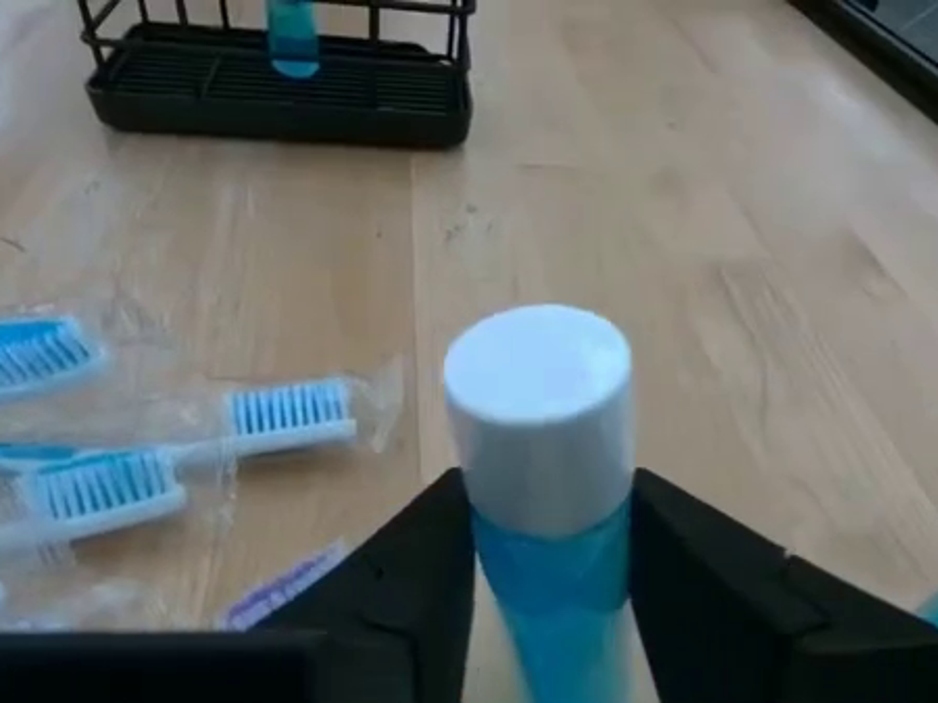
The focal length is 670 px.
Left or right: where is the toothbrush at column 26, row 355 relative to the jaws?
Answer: Left.
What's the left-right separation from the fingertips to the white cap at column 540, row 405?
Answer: 4 mm left.
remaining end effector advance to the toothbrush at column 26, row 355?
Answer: I'd say 39 mm.
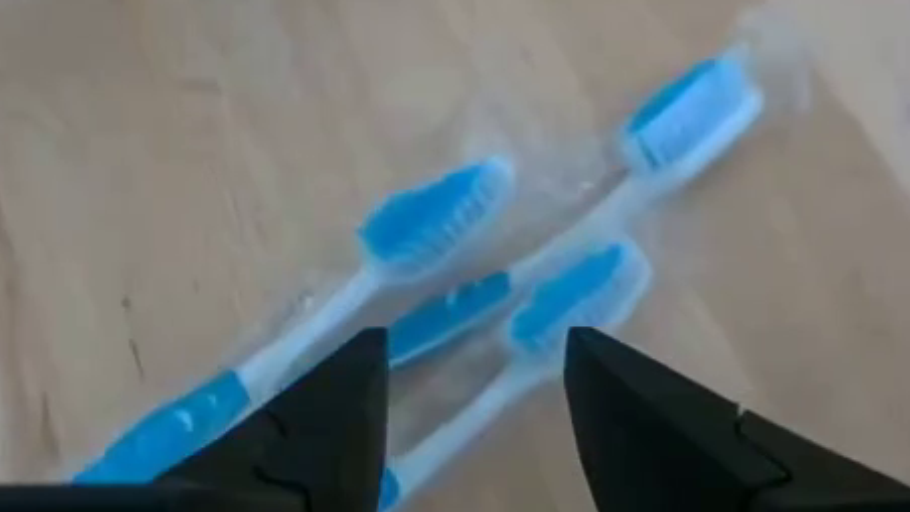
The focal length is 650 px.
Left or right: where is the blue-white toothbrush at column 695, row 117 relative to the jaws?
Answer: Right.
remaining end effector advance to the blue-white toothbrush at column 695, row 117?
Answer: I'd say 39 mm.
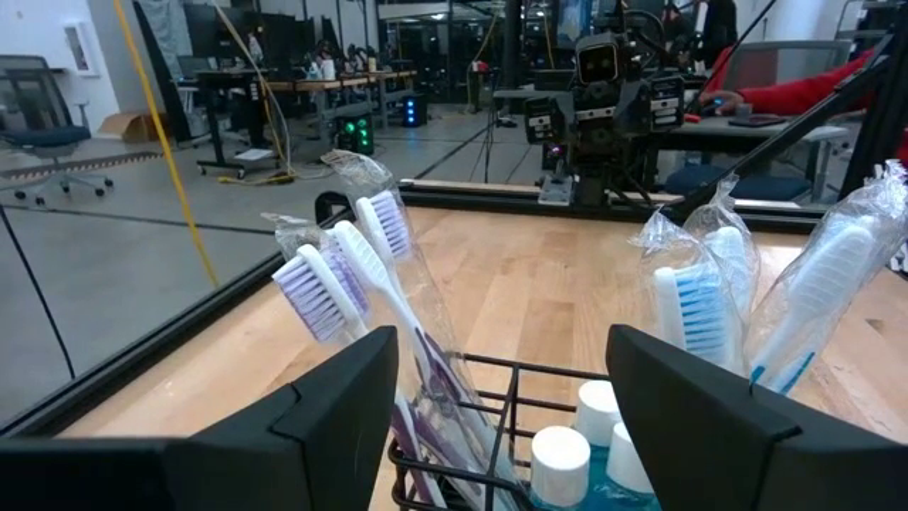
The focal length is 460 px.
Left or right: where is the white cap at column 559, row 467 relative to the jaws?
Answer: Right.
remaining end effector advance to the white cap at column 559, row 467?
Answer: I'd say 37 mm.
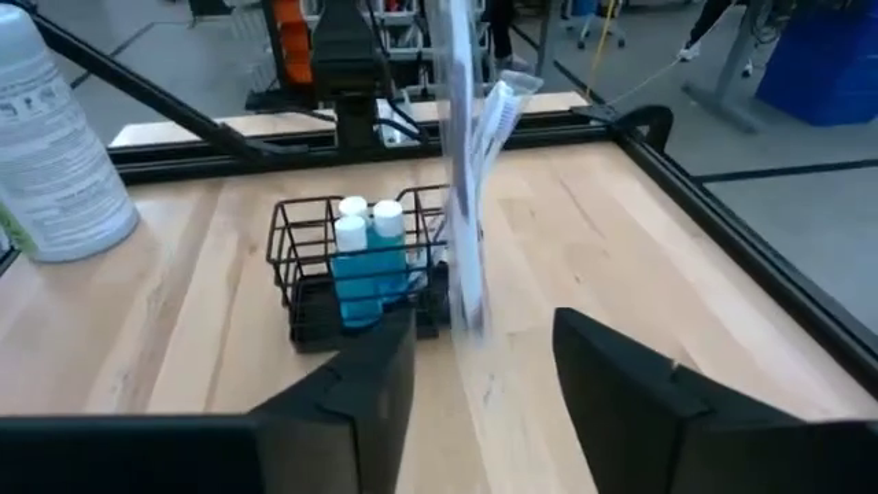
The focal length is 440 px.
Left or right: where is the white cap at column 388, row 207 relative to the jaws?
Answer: Left.
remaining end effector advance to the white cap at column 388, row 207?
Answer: I'd say 231 mm.
